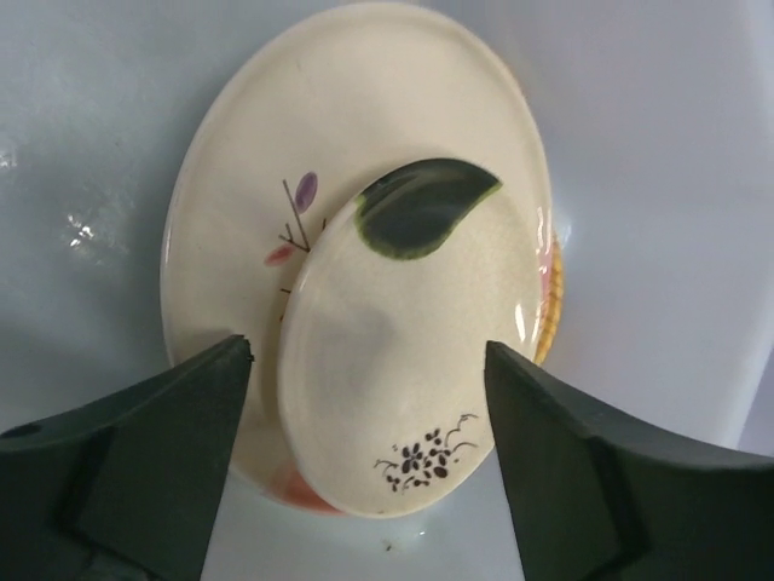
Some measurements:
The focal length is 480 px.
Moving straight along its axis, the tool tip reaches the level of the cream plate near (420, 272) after 2.2 in.
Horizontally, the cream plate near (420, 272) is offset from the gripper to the right.
